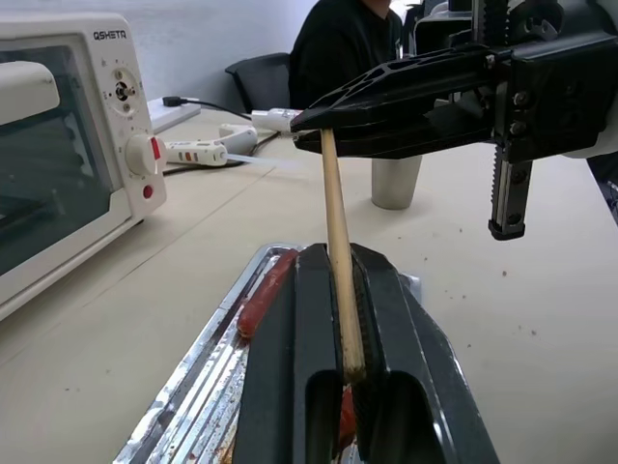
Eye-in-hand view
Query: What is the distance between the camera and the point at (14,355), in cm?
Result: ~25 cm
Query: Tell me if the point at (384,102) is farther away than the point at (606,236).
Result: no
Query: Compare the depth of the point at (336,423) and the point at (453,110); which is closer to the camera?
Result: the point at (336,423)
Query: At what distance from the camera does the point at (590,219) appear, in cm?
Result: ~38 cm
